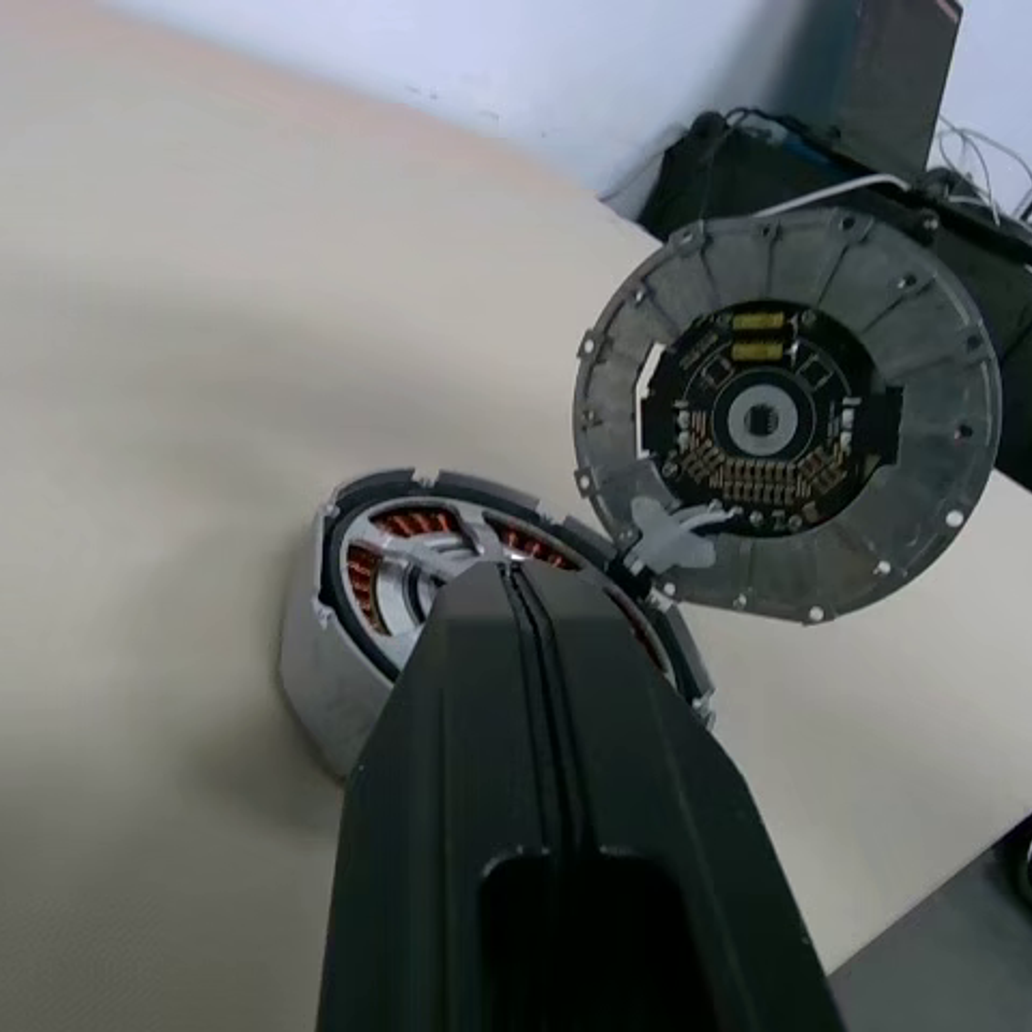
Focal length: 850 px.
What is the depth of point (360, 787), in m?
0.068
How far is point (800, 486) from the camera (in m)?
0.160
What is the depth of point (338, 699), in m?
0.147
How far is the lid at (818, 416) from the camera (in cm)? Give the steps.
Physical size: about 7.8 cm
Opposite edges: (575, 416), (998, 416)
Size in the image = 998 - 575 = 423 px
Depth = focal length * physical size / size in the image = 850 * 7.8 / 423 = 15.7 cm
